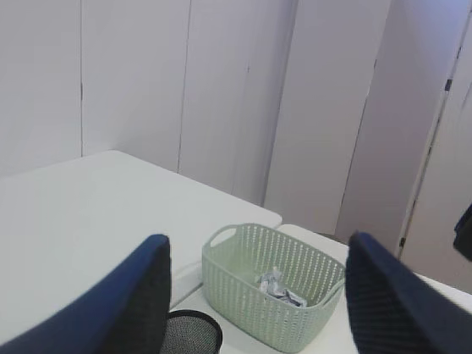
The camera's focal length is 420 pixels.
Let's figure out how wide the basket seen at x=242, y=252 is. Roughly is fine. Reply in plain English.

Looks like 218 millimeters.

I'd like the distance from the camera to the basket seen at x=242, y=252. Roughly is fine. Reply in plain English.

It's 771 millimeters away.

